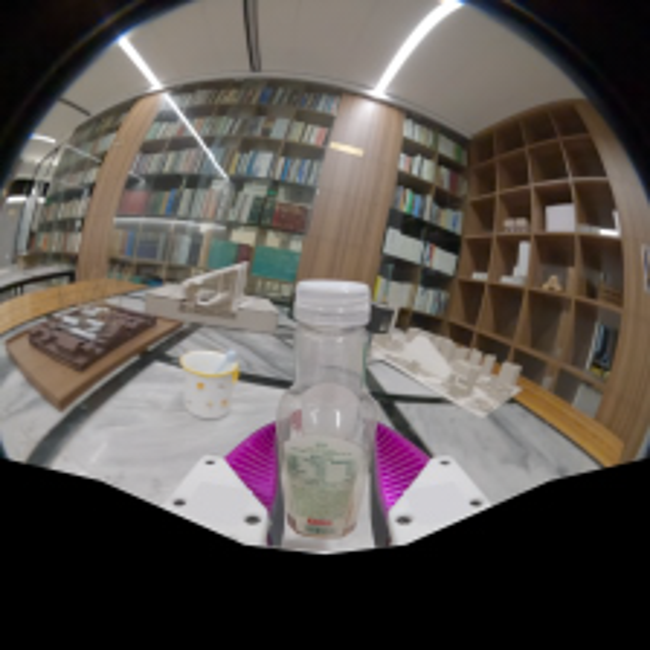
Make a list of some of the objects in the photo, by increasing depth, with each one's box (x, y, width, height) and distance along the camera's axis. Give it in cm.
- white cup: [180, 351, 61, 67], 35.5 cm
- white architectural model: [371, 328, 148, 90], 71.5 cm
- white architectural model: [145, 261, 134, 73], 93.0 cm
- white architectural model: [499, 241, 32, 43], 156.5 cm
- wooden bookshelf: [96, 78, 246, 221], 205.1 cm
- wooden bookshelf: [374, 113, 108, 224], 245.7 cm

